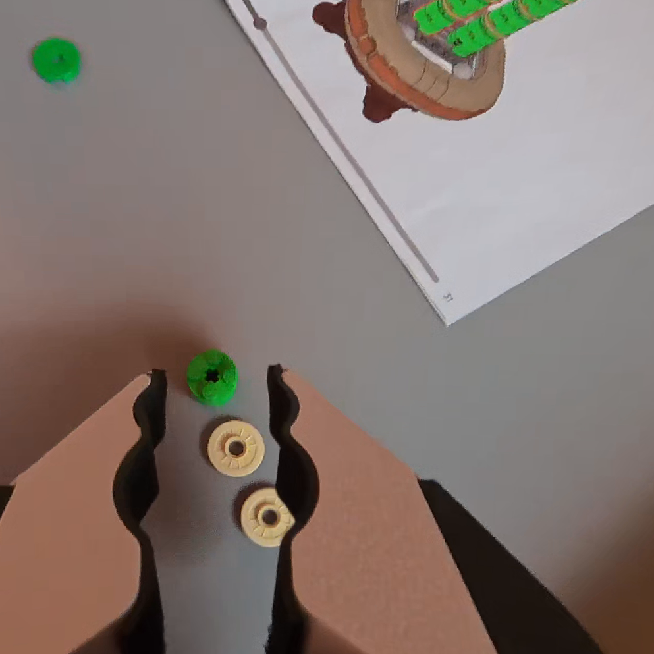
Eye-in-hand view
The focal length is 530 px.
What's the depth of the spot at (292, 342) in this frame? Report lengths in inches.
I'd say 7.0 inches.
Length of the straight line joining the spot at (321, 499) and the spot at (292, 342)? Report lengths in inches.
Approximately 3.7 inches.
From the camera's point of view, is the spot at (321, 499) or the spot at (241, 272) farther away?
The spot at (241, 272) lies farther out.
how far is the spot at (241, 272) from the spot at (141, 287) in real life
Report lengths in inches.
Estimated: 1.3 inches.
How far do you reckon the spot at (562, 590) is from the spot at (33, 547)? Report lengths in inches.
Around 6.3 inches.
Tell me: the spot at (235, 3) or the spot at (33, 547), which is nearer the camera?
The spot at (33, 547), I think.
